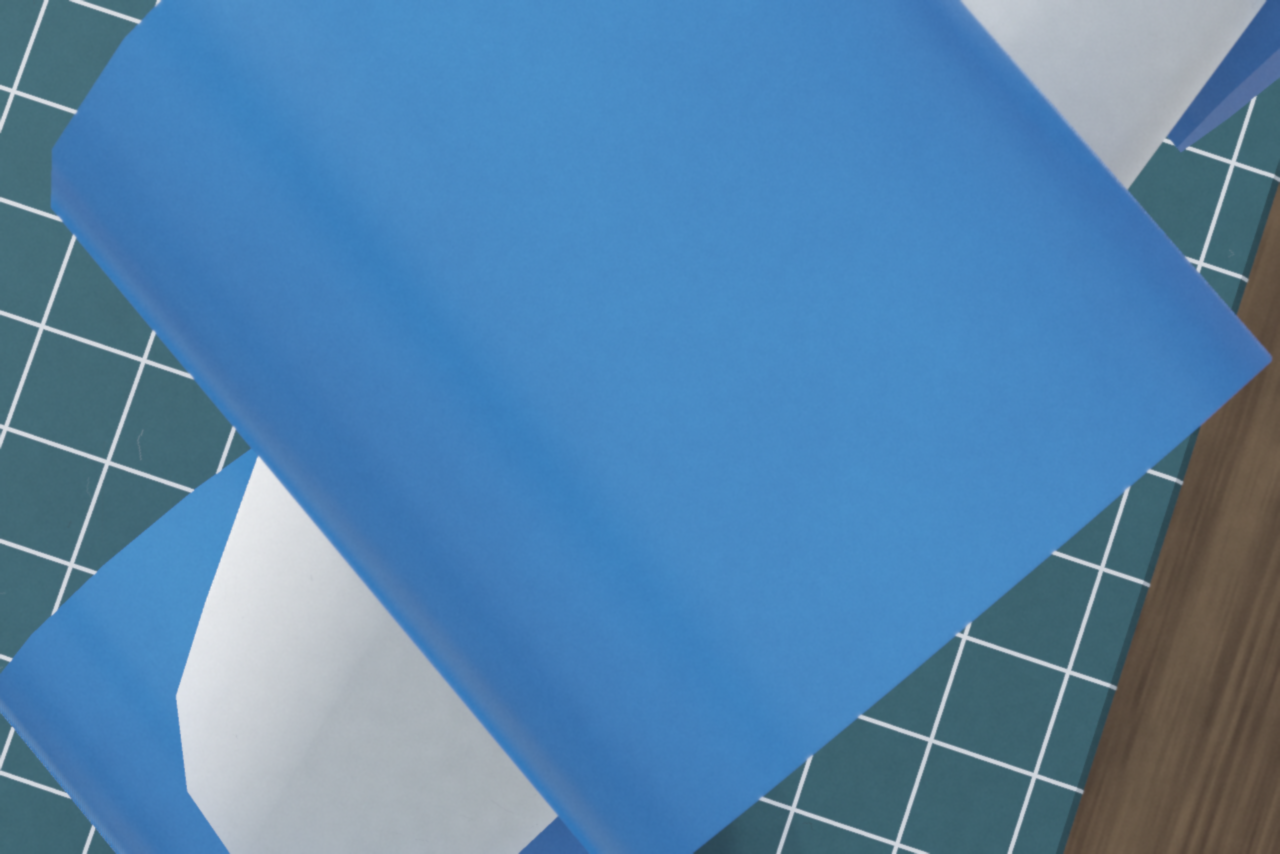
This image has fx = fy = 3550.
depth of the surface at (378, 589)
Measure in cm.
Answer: ~39.6 cm
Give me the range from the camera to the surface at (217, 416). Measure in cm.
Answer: ~86.9 cm
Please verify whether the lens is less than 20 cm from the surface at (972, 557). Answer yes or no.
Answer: No
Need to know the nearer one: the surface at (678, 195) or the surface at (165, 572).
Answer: The surface at (678, 195)
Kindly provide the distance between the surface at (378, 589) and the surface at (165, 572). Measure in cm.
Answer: ~24.9 cm
